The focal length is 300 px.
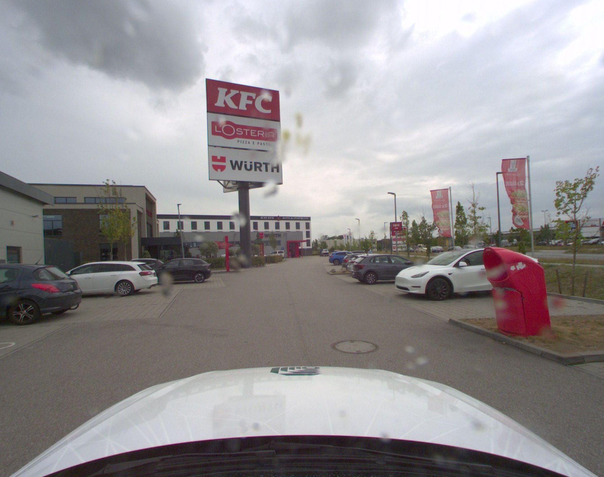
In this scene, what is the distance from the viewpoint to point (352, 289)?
12685 millimetres

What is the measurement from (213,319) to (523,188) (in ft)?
59.9

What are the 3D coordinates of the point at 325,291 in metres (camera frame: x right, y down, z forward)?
(0.94, 2.15, 12.16)

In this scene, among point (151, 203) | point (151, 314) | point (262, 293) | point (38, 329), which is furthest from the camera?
point (151, 203)

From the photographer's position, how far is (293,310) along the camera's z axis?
813cm

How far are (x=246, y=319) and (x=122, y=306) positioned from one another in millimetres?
5167

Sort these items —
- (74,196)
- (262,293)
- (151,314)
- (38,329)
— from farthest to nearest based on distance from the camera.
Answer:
(74,196)
(262,293)
(151,314)
(38,329)

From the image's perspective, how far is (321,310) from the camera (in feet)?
26.6

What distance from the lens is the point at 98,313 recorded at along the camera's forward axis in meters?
8.32

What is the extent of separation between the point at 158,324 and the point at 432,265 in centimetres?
839

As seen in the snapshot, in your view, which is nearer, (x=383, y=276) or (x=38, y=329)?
(x=38, y=329)

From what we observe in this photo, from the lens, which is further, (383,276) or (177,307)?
(383,276)

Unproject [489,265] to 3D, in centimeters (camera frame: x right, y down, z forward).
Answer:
(344, 50, 564)

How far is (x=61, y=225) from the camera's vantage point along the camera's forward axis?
2811 cm

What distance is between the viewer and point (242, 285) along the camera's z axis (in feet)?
51.7

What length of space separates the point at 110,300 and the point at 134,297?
810mm

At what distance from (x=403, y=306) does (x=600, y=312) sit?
4044 mm

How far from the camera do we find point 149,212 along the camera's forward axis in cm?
3823

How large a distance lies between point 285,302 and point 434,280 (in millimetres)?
4726

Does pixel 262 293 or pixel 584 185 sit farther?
pixel 584 185

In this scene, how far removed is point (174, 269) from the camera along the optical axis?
17.3 m

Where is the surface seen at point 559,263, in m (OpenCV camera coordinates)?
(18.39, 1.80, 22.17)

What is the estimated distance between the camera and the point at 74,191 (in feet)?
104
